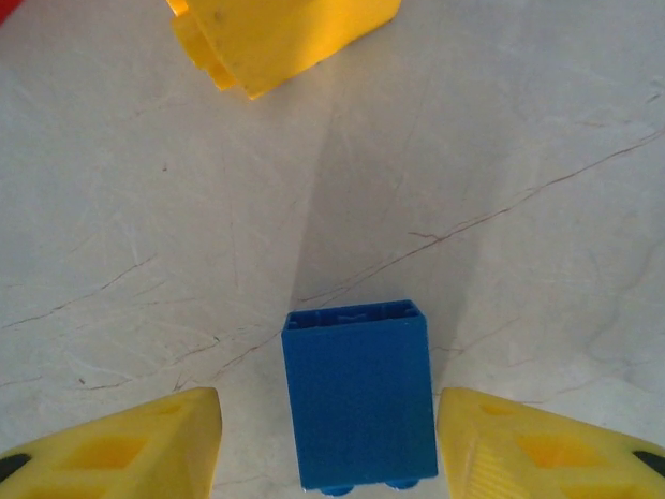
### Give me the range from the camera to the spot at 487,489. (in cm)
Close to 6.7 centimeters.

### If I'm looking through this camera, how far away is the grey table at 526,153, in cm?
I'd estimate 10.1 centimeters.

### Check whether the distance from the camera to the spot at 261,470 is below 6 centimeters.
No

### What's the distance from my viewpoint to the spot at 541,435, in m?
The spot at 541,435 sits about 0.070 meters away.

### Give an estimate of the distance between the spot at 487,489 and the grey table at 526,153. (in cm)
Around 7.4 centimeters.

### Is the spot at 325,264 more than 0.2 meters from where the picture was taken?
No

